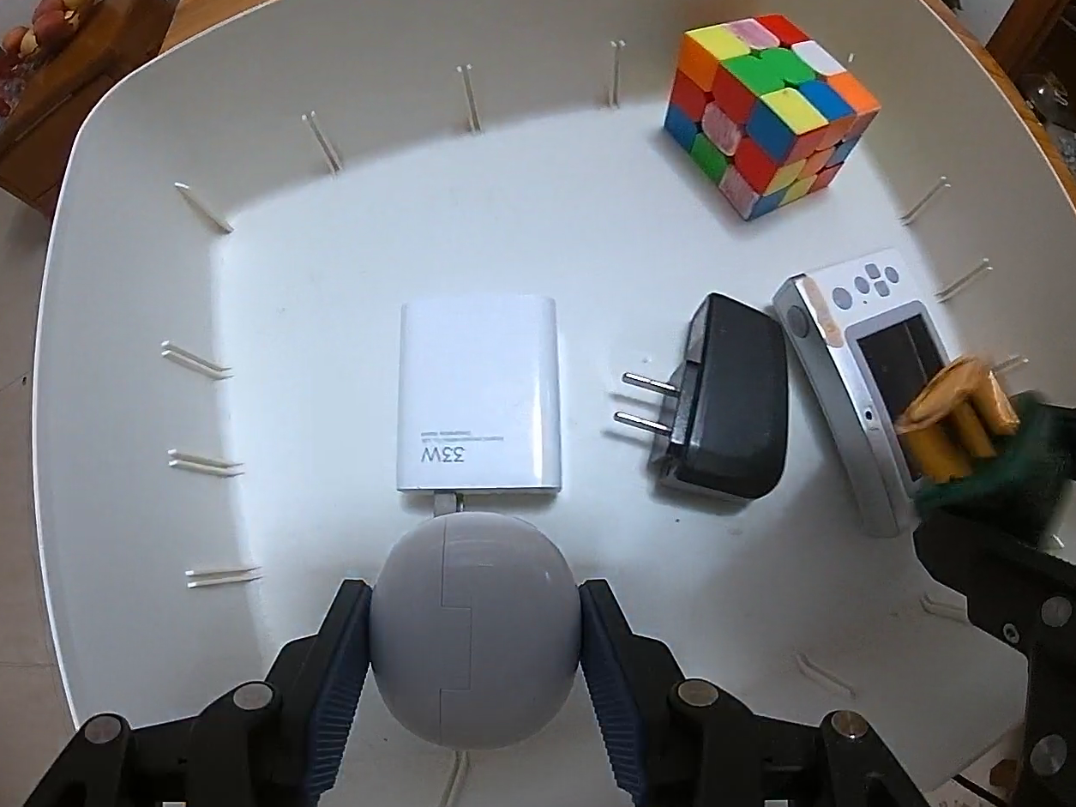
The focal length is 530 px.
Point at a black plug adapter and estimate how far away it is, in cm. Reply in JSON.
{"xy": [726, 400], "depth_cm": 13.4}
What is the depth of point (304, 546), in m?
0.165
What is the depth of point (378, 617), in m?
0.106
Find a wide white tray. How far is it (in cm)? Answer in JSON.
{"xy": [143, 170], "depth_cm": 13.7}
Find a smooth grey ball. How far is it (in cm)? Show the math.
Pixel: (473, 630)
Endpoints: (370, 632), (580, 632)
Span in pixels = 580 - 370 = 210 px
Physical span ≈ 4.4 cm
Depth = focal length × physical span / span in pixels = 530 × 4.4 / 210 = 11.1 cm
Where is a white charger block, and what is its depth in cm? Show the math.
Pixel: (480, 395)
Endpoints: (399, 392), (559, 392)
Span in pixels = 559 - 399 = 160 px
Physical span ≈ 4.4 cm
Depth = focal length × physical span / span in pixels = 530 × 4.4 / 160 = 14.6 cm
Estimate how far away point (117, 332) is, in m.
0.125
